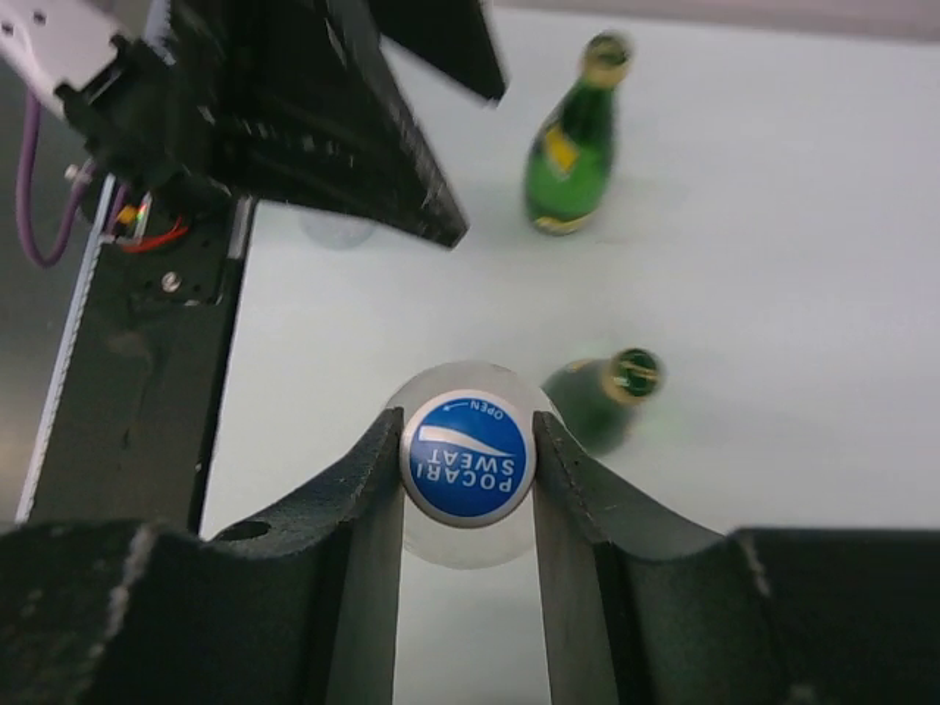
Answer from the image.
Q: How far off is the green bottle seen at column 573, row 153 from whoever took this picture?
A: 16 in
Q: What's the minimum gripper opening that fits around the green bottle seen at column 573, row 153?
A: 2 in
